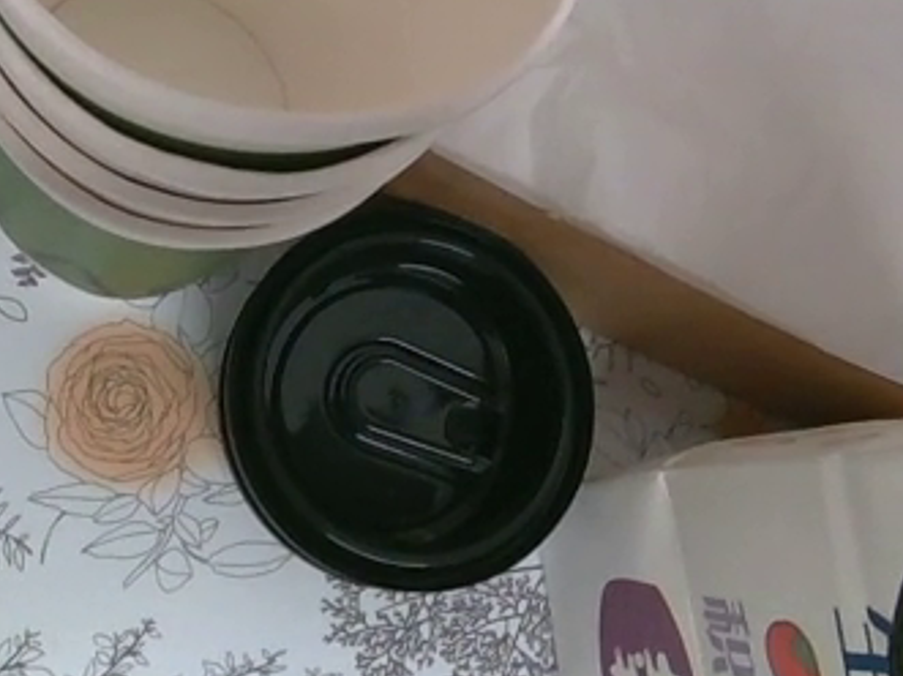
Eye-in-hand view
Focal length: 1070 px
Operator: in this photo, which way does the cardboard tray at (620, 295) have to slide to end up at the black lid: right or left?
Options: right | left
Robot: left
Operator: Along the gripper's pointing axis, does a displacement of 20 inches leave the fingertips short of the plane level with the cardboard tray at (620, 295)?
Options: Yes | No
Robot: No
